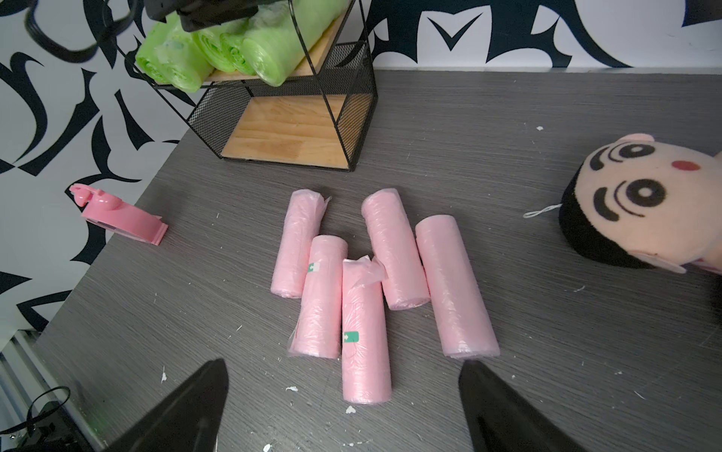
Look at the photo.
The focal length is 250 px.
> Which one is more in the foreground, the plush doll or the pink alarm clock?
The plush doll.
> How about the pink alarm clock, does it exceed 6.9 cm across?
No.
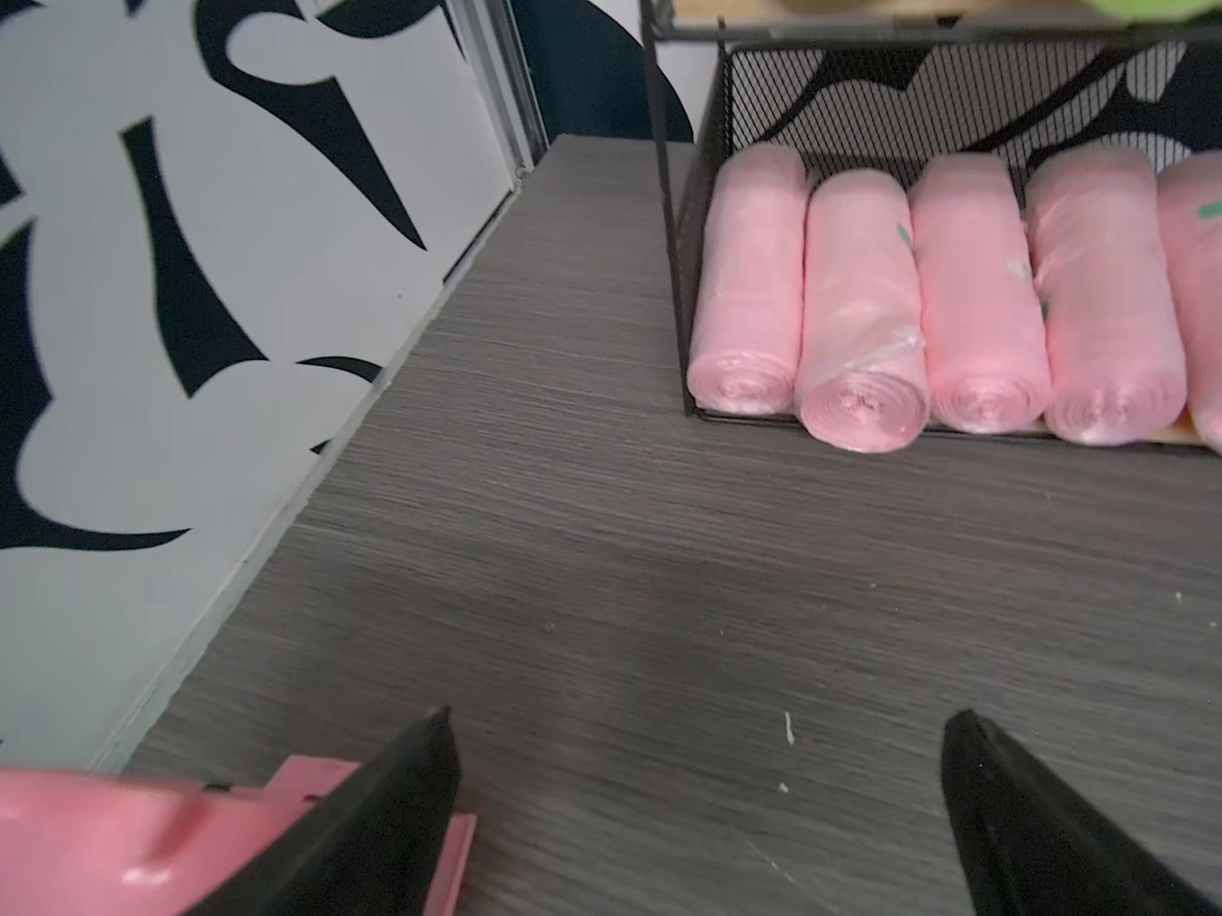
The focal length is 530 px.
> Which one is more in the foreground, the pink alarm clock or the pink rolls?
The pink alarm clock.
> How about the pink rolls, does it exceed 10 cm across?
No.
